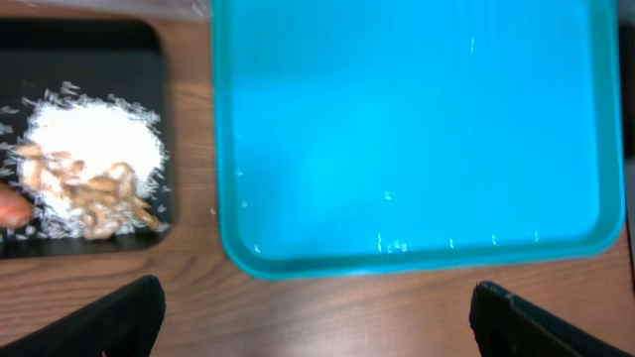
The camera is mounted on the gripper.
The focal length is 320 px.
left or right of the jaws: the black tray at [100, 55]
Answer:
left
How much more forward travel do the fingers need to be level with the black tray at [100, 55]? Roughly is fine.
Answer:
9 inches
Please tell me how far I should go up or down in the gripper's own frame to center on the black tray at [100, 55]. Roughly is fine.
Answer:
up: 2 inches
